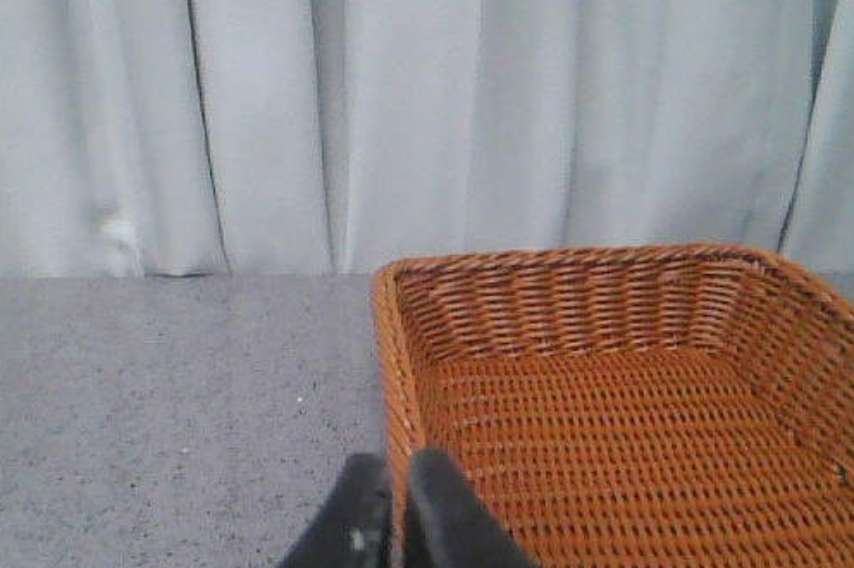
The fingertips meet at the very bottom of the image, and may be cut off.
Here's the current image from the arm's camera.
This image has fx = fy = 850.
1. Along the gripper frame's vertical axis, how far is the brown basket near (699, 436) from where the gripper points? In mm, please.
The gripper should go 137mm down.
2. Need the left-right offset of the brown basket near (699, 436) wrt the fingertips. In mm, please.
Close to 158mm to the right.
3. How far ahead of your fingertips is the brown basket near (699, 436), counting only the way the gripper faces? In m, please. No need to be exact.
I'd say 0.28m.
